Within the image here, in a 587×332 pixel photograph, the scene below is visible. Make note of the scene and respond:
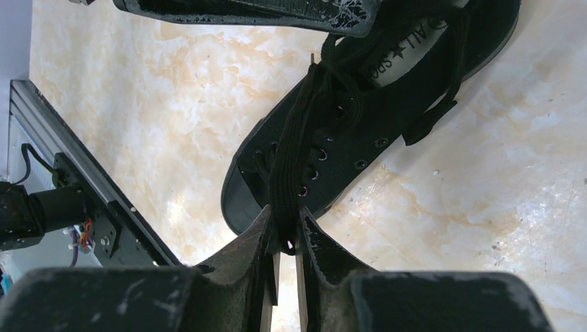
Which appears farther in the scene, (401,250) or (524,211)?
(401,250)

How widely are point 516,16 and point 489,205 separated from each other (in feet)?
0.359

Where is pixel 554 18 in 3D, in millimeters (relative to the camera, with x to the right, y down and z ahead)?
(140, -80, 159)

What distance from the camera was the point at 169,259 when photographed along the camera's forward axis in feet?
1.304

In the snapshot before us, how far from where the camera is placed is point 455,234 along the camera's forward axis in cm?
20.4

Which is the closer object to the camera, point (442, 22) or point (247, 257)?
point (247, 257)

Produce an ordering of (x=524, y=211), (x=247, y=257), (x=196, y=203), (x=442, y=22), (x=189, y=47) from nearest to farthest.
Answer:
(x=247, y=257)
(x=442, y=22)
(x=524, y=211)
(x=189, y=47)
(x=196, y=203)

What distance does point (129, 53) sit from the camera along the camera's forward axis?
363 mm

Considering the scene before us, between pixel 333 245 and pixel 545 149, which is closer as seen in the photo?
pixel 333 245

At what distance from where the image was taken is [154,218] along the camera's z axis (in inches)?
15.62

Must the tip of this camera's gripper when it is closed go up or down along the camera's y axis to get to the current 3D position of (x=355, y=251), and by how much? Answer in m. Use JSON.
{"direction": "down", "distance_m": 0.048}

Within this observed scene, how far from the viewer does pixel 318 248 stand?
8.9cm

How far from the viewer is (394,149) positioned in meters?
0.216

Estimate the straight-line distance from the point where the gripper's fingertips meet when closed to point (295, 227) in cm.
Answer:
2.3

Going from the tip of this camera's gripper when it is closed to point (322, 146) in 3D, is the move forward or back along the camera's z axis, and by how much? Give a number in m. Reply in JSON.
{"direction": "forward", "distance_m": 0.039}

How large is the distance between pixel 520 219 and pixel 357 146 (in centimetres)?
11.1

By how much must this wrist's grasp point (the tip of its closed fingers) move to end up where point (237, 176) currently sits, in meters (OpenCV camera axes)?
(-0.038, -0.014, 0.075)

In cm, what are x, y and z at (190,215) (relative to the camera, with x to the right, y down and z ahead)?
(-12.2, 5.6, 35.5)

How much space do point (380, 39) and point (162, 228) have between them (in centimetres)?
35.2

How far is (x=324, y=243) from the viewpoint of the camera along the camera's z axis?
3.71 inches

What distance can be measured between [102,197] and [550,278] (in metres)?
0.532

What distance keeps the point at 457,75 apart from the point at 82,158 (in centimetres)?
53.3

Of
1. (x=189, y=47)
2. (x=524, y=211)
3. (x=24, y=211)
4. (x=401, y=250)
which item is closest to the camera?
(x=524, y=211)

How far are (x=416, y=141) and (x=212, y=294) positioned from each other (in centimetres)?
18.8

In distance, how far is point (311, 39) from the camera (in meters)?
0.235

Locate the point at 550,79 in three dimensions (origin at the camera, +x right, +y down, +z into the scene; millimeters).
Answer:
(142, -49, 164)

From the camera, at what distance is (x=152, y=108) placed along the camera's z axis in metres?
0.357
